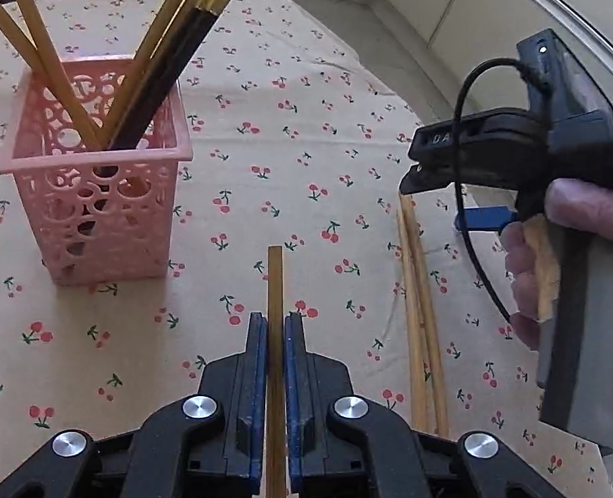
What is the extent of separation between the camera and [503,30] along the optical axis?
0.749 meters

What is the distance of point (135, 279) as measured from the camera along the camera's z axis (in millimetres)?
223

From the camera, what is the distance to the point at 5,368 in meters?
0.169

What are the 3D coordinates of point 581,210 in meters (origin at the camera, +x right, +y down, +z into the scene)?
(0.114, -0.014, 0.144)

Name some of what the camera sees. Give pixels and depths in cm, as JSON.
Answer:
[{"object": "pink perforated basket", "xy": [98, 188], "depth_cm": 15.3}, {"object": "pale bamboo chopstick", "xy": [276, 283], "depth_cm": 13.3}]

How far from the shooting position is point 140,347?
0.203m

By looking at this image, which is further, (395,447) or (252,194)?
(252,194)

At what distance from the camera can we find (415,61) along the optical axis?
1.097 m

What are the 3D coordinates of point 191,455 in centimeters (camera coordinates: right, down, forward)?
(-2.1, 3.9, 6.8)

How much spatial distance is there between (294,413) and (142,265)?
6.34 inches

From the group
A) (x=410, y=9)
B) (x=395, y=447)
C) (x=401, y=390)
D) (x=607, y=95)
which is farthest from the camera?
(x=410, y=9)

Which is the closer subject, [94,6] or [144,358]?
[144,358]

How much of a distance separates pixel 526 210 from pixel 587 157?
0.054 metres

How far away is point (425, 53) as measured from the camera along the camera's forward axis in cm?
103.3

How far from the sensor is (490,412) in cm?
24.5

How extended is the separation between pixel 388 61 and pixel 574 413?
1084 mm

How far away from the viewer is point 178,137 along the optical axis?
0.156 metres

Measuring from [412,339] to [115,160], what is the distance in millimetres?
202
